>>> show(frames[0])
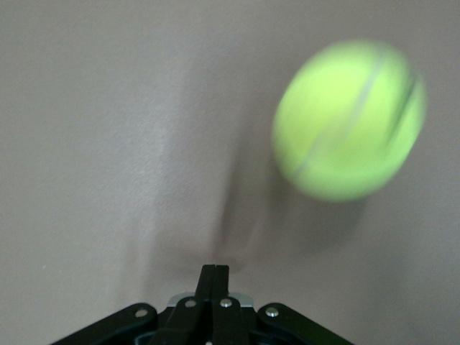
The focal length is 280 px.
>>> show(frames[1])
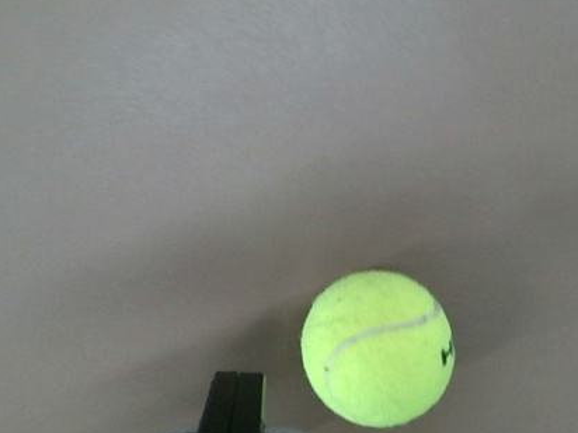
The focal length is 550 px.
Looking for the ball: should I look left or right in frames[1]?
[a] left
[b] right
[b]
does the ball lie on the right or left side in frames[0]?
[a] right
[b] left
[a]
